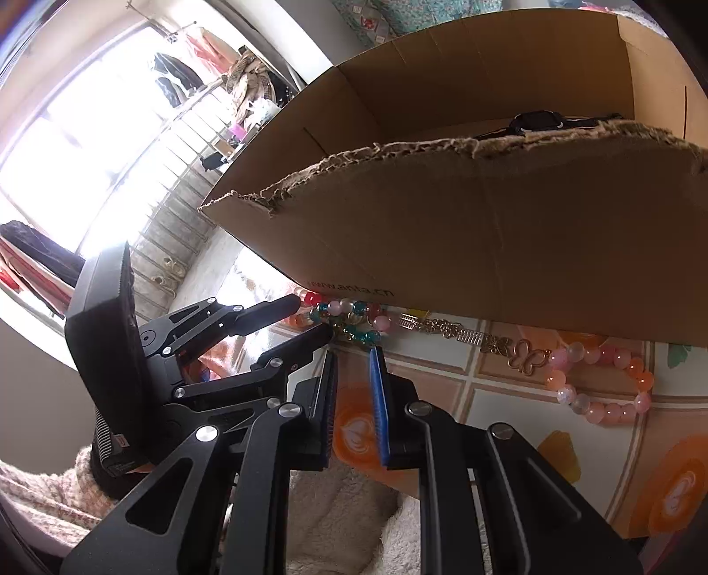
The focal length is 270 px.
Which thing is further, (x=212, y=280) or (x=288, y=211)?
(x=212, y=280)

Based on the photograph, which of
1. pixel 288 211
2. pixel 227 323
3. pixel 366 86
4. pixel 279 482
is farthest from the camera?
pixel 366 86

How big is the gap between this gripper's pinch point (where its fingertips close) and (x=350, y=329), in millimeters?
55

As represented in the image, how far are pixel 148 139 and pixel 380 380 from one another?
272.6cm

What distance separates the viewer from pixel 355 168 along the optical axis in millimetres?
65

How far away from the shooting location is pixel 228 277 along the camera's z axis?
0.342 metres

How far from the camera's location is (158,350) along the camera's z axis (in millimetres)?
147

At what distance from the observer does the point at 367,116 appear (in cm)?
26.2

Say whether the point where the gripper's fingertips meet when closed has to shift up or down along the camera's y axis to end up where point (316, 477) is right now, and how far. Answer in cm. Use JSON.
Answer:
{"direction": "down", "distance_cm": 11.0}

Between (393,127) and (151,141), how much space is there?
2538 mm

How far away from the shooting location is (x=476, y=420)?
0.113 metres

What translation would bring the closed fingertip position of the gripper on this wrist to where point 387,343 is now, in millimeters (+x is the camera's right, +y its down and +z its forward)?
(22, -5, 36)

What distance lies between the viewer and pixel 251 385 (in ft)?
0.439

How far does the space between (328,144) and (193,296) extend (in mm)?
1959

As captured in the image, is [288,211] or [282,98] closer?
[288,211]

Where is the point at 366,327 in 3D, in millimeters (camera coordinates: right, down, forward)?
(11, 23, 178)

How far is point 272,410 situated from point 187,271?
256.5 centimetres

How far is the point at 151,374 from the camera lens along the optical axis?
12.9 centimetres

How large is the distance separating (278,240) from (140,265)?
2527mm

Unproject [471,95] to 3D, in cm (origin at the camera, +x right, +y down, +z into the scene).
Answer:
(12.0, -19.5, 19.8)

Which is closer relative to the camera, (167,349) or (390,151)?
(390,151)

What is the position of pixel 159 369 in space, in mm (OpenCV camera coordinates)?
(-120, 48, 135)

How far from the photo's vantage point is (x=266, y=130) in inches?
6.96

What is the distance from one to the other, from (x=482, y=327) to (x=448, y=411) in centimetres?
4.8

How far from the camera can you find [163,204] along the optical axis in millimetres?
1926

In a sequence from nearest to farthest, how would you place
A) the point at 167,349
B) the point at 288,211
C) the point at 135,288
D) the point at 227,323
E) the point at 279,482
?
1. the point at 279,482
2. the point at 288,211
3. the point at 167,349
4. the point at 227,323
5. the point at 135,288

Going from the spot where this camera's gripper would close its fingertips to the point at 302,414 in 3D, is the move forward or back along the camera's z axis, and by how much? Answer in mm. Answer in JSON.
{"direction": "back", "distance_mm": 54}
